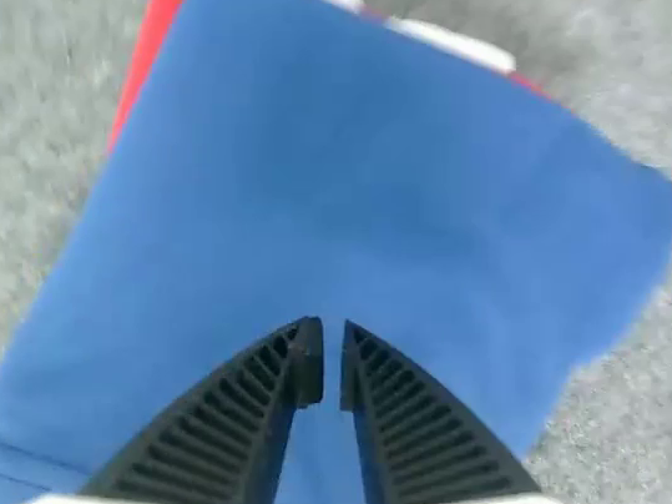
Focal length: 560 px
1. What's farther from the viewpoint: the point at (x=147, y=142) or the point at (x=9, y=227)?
the point at (x=9, y=227)
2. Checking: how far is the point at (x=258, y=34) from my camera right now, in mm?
about 154 mm
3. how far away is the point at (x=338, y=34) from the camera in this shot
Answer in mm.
about 154 mm
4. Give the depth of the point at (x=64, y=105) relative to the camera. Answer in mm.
about 209 mm
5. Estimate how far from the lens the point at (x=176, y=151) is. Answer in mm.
about 157 mm
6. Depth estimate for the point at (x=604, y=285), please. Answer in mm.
about 158 mm
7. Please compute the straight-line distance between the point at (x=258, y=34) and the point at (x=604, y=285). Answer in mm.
about 120 mm
